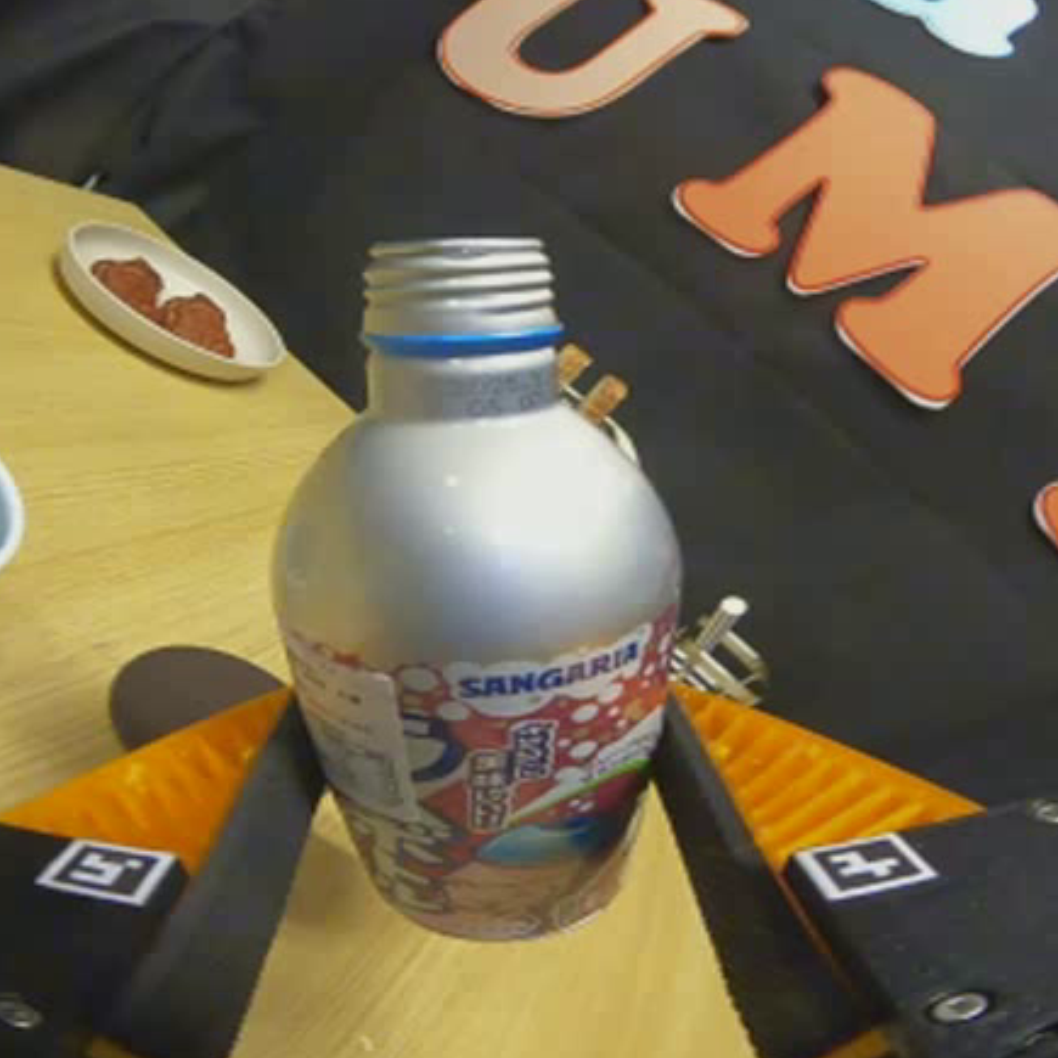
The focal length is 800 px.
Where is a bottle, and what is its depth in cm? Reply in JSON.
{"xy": [480, 543], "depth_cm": 10.2}
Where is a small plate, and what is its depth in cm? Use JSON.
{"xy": [103, 239], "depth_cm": 60.2}
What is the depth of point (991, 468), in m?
0.676
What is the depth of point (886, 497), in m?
0.718
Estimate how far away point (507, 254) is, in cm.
10.7
